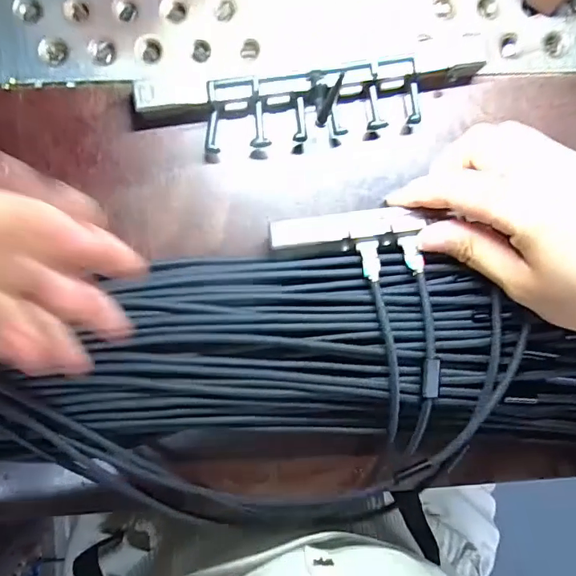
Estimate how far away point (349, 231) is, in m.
0.240
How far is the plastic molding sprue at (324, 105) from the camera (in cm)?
25.2
